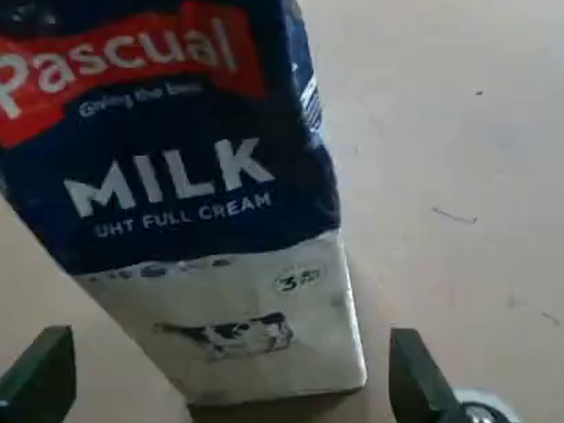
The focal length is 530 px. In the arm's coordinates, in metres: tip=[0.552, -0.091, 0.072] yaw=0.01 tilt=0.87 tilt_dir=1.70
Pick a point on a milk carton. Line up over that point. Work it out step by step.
Milk carton: pixel (167, 130)
Going straight down, the gripper lands at: (236, 333)
Gap right in the image ≈ 0.002 m
Gap up in the image ≈ 0.006 m
Image right, in the arm's axes = (cos(yaw), sin(yaw)) = (cos(0.01), sin(0.01)) = (1.000, 0.010)
Image up, in the arm's axes = (-sin(yaw), cos(yaw)) = (-0.010, 1.000)
Move = gap right × image right + gap up × image up = 0.002 × (1.000, 0.010) + 0.006 × (-0.010, 1.000) = (0.002, 0.006) m
New position = tip + move = (0.552, -0.091) + (0.002, 0.006) = (0.554, -0.085) m
Length of the move = √(0.002² + 0.006²) = 0.006 m
Lined up to begin with (within 0.02 m)? 0.006 < 0.02, so yes
